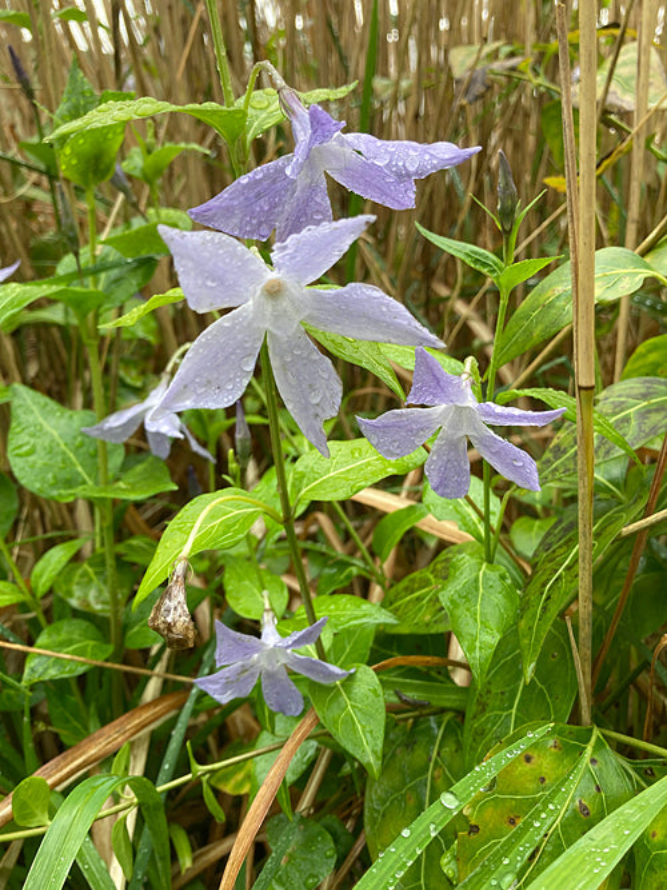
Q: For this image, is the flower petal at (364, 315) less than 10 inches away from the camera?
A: Yes
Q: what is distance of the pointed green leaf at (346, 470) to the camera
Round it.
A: Its depth is about 9 inches.
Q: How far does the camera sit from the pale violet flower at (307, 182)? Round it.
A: Its depth is about 8 inches.
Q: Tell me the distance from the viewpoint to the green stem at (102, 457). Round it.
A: 12 inches.
